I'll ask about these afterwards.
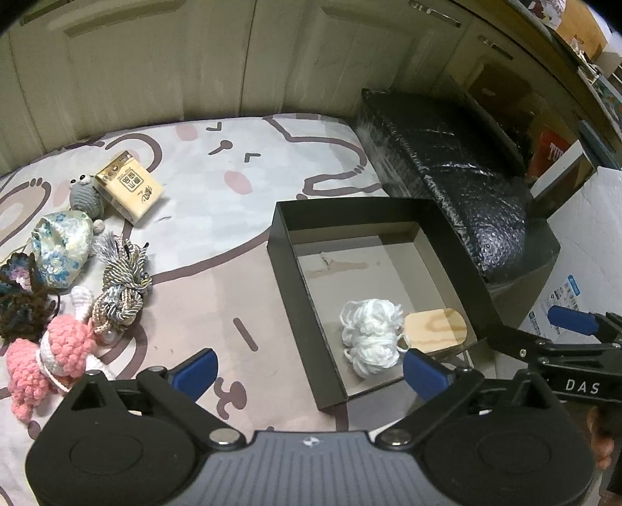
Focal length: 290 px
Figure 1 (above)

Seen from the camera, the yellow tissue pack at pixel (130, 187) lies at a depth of 10.2 inches.
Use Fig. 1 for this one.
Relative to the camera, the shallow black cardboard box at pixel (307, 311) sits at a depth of 8.6 inches.
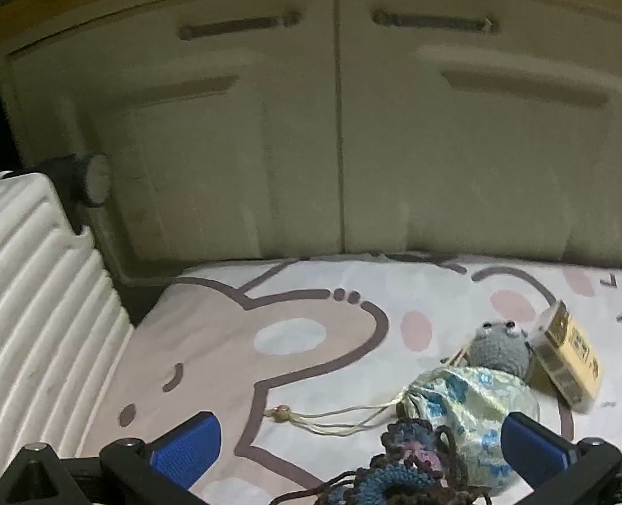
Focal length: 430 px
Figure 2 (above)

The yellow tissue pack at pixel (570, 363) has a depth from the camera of 10.6 inches.
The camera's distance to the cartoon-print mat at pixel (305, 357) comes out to 13.9 inches.
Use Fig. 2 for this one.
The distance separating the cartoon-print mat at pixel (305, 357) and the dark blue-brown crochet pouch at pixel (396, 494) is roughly 6.6 inches.
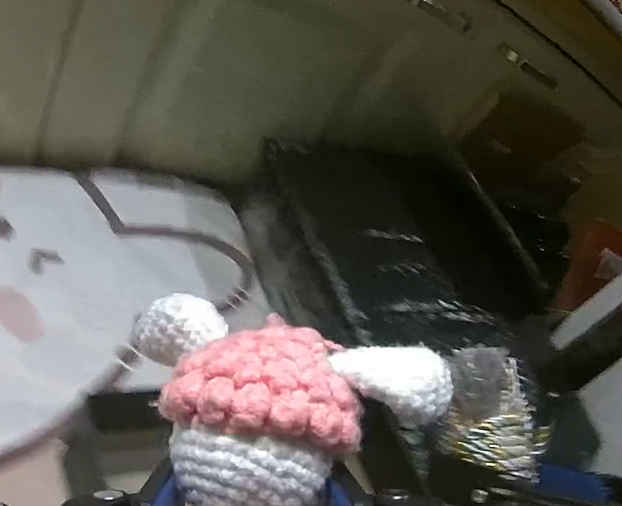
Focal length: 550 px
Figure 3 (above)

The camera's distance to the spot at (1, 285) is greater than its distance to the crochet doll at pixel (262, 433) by 8.3 inches.
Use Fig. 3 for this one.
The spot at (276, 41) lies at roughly 17.1 inches from the camera.
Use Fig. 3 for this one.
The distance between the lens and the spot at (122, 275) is 15.6 inches.
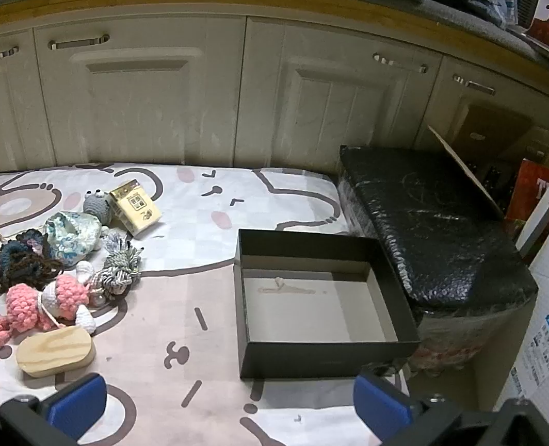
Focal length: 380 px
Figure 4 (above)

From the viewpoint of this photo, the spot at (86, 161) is 26.2 inches away.
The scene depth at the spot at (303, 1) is 20.0 inches.
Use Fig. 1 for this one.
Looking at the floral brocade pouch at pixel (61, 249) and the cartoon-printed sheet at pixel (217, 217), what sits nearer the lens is the floral brocade pouch.
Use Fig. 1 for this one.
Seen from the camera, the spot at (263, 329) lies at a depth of 10.4 inches.
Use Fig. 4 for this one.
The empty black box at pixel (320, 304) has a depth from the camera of 19.4 inches.
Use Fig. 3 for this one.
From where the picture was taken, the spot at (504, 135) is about 24.7 inches away.
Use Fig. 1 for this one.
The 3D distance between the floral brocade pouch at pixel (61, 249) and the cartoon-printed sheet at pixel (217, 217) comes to 7.1 inches.
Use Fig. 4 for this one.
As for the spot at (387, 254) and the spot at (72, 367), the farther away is the spot at (387, 254).
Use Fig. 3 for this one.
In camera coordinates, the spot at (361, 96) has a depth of 20.3 inches.
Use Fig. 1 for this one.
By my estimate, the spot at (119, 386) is 3.2 inches from the camera.
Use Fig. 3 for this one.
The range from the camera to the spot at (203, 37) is 15.9 inches.
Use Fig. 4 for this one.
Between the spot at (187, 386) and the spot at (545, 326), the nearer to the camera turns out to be the spot at (187, 386).
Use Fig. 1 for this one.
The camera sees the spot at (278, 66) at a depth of 13.3 inches.
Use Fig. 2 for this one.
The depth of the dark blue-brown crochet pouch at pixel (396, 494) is 7.8 inches.
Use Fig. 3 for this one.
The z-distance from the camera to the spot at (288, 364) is 5.1 inches.
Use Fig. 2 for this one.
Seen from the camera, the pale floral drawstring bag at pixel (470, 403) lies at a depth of 10.3 inches.
